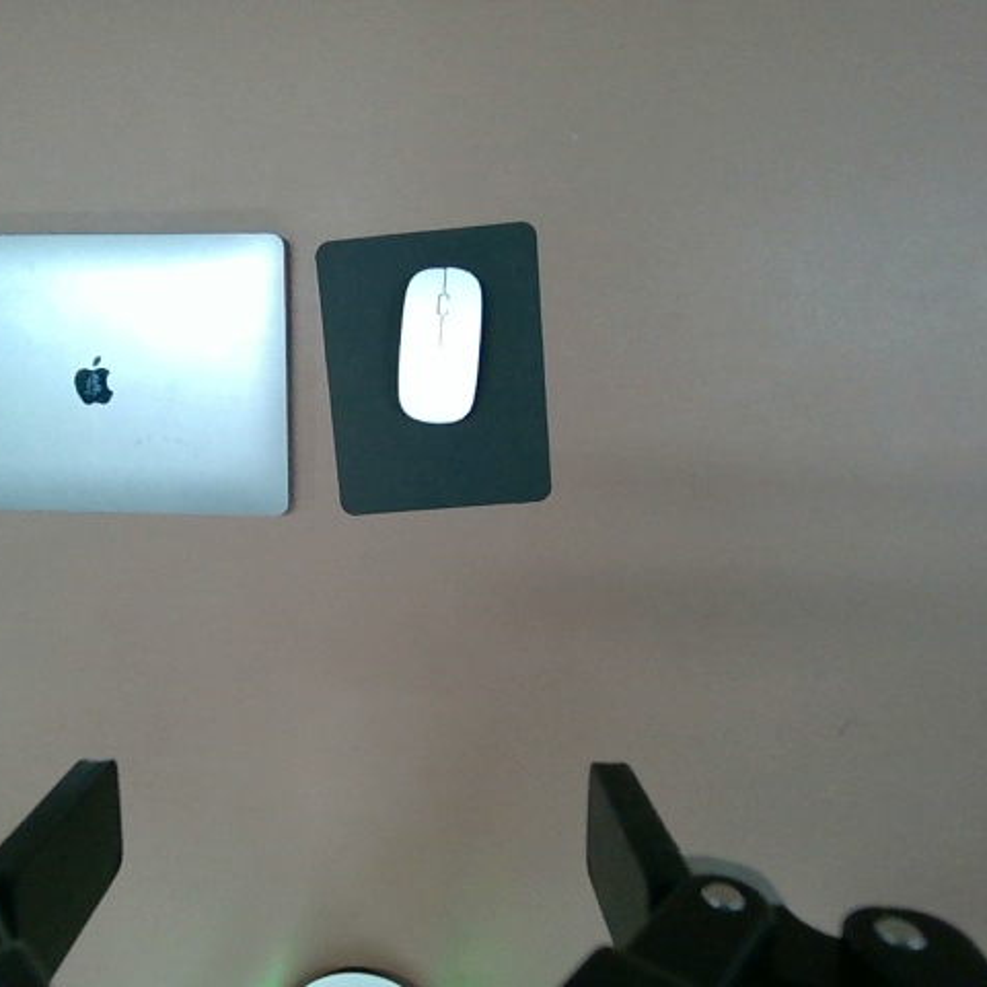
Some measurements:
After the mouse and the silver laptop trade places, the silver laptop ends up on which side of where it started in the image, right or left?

right

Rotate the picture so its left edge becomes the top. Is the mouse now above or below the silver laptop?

below

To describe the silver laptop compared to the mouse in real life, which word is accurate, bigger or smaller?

bigger

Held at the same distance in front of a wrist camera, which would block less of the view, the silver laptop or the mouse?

the mouse

